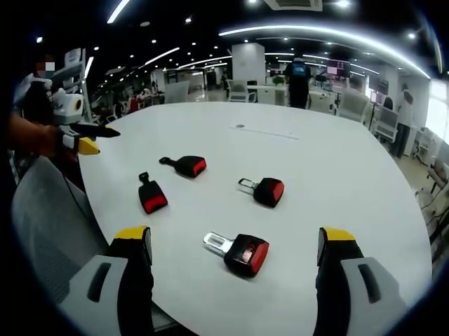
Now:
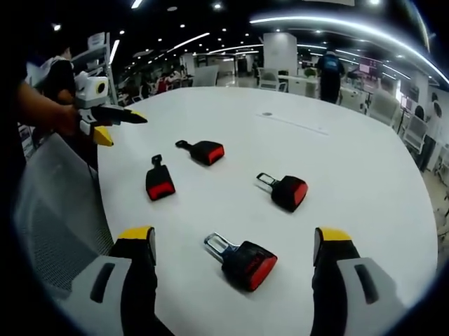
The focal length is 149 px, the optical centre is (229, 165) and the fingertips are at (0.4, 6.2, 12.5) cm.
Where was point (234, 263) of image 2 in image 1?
[233, 254]
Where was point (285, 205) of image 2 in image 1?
[266, 202]
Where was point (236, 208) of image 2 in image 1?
[224, 210]
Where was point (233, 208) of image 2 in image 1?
[222, 211]
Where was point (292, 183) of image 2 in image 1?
[270, 184]
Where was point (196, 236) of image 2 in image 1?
[195, 238]
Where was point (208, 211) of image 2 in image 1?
[201, 215]
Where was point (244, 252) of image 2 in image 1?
[240, 243]
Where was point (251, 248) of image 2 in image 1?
[245, 238]
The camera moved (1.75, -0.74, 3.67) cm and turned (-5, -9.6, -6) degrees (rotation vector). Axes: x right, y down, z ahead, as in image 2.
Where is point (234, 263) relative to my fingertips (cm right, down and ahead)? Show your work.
Match in image 1: (233, 254)
Lens distortion: too large to triangulate
Estimated depth ≈ 12.9 cm
Right of the camera ≈ 0.6 cm
Down from the camera ≈ 10.1 cm
From the fingertips = (right, down, depth) - fingertips = (0.6, 10.1, 12.9) - (0.4, 6.2, 12.5) = (0.2, 3.9, 0.4) cm
Between the fingers? no
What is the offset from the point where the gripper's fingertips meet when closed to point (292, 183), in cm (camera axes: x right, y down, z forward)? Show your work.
Match in image 1: (270, 184)
Lens distortion: small
With the camera's turn undone = (270, 184) rotated by (5, 9.6, 6) degrees = (296, 177)
Disparity in y = 177 - 183 = -6 px, too small to triangulate
Estimated depth ≈ 21.3 cm
Right of the camera ≈ 9.6 cm
Down from the camera ≈ 2.8 cm
From the fingertips = (right, down, depth) - fingertips = (9.6, 2.8, 21.3) - (0.4, 6.2, 12.5) = (9.2, -3.4, 8.8) cm
Between the fingers? no
